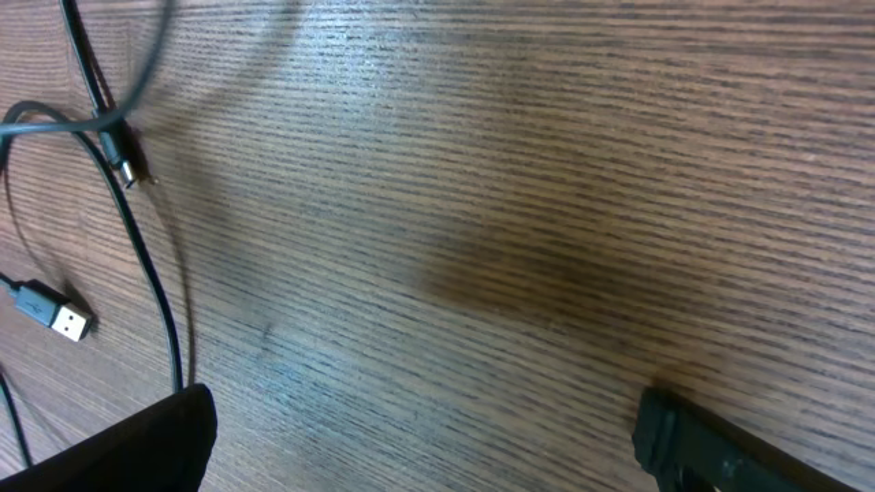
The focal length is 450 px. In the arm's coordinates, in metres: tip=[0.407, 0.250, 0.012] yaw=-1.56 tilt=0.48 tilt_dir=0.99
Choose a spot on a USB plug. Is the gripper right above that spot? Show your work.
USB plug: pixel (41, 301)
Spot straight below the gripper: (466, 366)
Offset right in the image ≈ -0.185 m
Offset up in the image ≈ -0.005 m, ignoring height (the point only appears above the landing spot because of the viewpoint)
Image right, in the arm's axes = (cos(yaw), sin(yaw)) = (cos(-1.56), sin(-1.56)) = (0.011, -1.000)
Image up, in the arm's axes = (-sin(yaw), cos(yaw)) = (1.000, 0.011)
Move = offset right × image right + offset up × image up = -0.185 × (0.011, -1.000) + (-0.005) × (1.000, 0.011) = (-0.007, 0.185) m
New position = tip + move = (0.407, 0.250) + (-0.007, 0.185) = (0.400, 0.435) m
Length of the move = √((-0.007)² + 0.185²) = 0.185 m
Lined up (within 0.02 m)? 0.185 ≥ 0.02, so no
